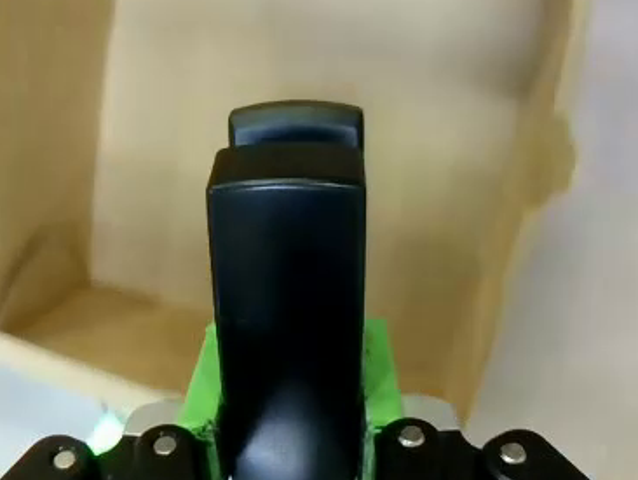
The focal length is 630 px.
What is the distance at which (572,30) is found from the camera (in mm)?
165

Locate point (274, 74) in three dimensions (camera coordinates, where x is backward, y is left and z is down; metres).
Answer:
(-0.258, 0.018, -0.069)

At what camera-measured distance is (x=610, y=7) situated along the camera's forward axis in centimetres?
22.7

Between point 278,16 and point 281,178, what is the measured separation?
0.168 meters

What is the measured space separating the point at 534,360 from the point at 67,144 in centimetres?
22.8

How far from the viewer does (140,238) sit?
0.958ft

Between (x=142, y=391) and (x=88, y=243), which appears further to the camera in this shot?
(x=88, y=243)

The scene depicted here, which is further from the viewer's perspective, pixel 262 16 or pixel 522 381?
pixel 522 381

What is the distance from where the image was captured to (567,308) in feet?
0.878

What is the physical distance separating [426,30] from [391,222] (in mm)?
81

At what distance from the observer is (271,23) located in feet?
0.825

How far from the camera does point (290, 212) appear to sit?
0.342 ft

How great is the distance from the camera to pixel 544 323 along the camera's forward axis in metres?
0.272

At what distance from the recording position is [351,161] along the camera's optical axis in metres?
0.109

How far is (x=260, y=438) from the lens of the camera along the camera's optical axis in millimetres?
119

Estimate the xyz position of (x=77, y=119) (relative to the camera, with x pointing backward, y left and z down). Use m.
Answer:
(-0.255, 0.103, -0.051)

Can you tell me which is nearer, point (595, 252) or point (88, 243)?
point (595, 252)

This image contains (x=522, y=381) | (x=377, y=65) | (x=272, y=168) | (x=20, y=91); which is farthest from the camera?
(x=522, y=381)

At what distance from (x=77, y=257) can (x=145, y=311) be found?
0.042 meters

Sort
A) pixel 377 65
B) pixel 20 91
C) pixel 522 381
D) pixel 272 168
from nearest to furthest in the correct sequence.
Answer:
pixel 272 168 → pixel 20 91 → pixel 377 65 → pixel 522 381

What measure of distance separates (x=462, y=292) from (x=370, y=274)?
1.62 inches

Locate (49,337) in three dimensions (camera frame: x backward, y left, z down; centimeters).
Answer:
(-24.2, 10.9, 4.1)

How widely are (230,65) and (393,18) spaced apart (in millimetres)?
71
